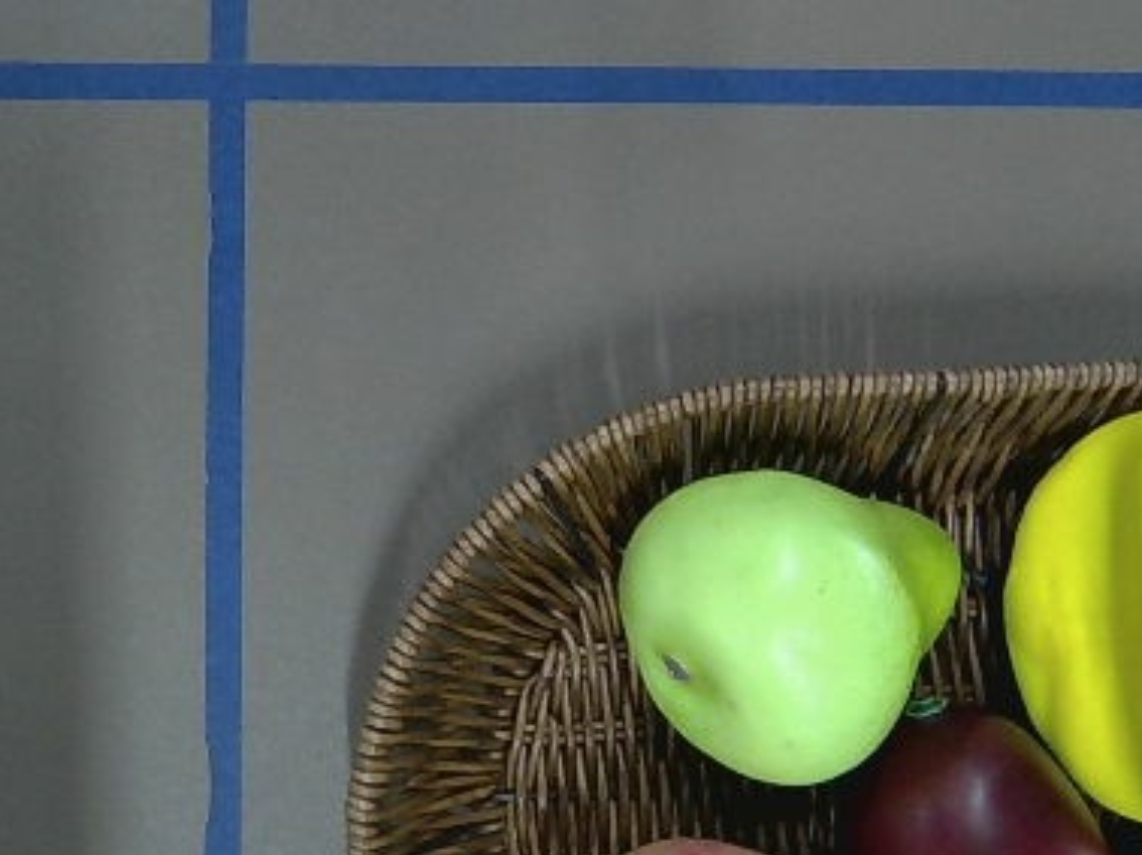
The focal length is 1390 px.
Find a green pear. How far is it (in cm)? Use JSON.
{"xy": [787, 596], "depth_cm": 31.8}
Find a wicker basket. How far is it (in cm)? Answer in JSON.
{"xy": [518, 762], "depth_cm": 37.5}
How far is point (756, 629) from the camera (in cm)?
31.8
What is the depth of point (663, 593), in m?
0.330
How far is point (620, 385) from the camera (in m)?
0.387
